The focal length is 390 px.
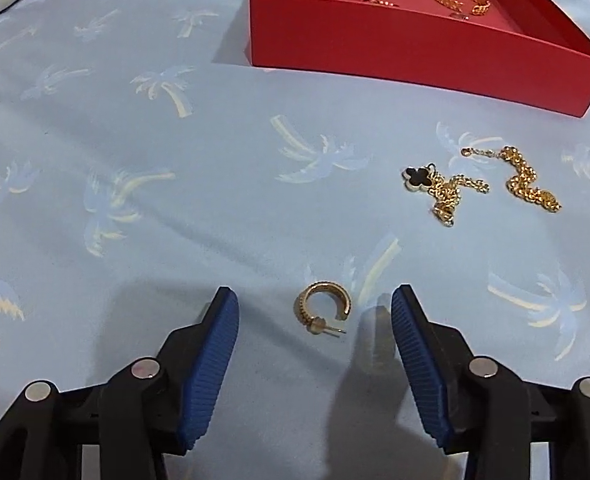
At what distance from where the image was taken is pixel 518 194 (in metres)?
0.166

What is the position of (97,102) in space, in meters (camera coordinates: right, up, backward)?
(-0.116, 0.076, -0.192)

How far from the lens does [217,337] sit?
10.1cm

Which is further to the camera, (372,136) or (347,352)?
(372,136)

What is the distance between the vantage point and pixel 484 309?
0.437 ft

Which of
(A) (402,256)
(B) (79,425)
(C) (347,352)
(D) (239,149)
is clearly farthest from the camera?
(D) (239,149)

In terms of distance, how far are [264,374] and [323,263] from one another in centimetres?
4.7

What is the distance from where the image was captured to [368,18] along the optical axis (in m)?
0.181

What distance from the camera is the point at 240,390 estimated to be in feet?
0.380

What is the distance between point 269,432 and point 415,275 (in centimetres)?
7.8

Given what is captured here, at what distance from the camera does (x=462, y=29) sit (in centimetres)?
17.7

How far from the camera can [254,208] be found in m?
0.155

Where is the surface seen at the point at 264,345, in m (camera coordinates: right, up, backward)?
(-0.010, -0.035, -0.125)

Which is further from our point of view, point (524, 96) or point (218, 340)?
point (524, 96)

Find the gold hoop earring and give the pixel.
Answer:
(321, 308)

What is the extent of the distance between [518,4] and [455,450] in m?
0.396

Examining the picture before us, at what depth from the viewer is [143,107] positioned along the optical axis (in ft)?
0.624

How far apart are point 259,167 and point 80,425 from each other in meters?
0.129
